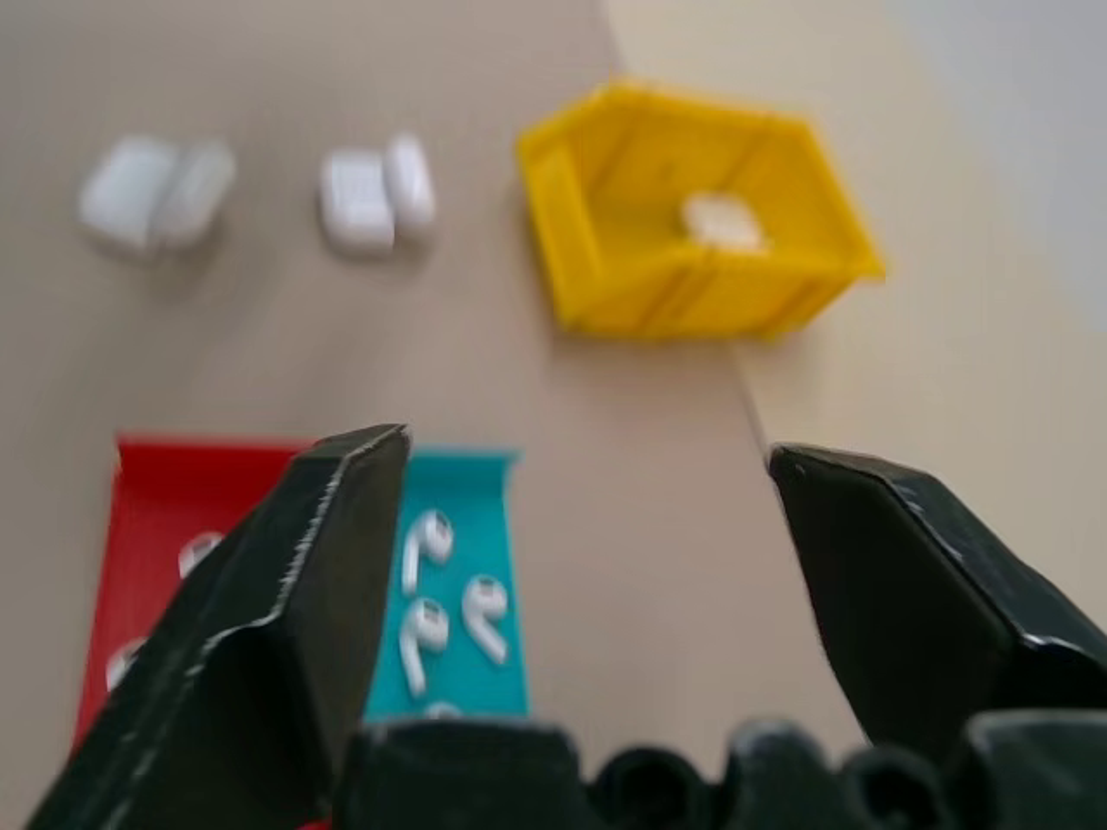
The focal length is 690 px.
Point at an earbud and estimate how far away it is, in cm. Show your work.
Location: (486, 597)
Edges: (485, 576), (485, 652)
Size in the image = 652 - 576 = 76 px
True size ~ 2.8 cm
Distance = focal length * true size / size in the image = 690 * 2.8 / 76 = 25.4 cm
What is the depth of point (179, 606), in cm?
5.9
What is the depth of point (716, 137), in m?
0.379
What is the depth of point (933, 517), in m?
0.068
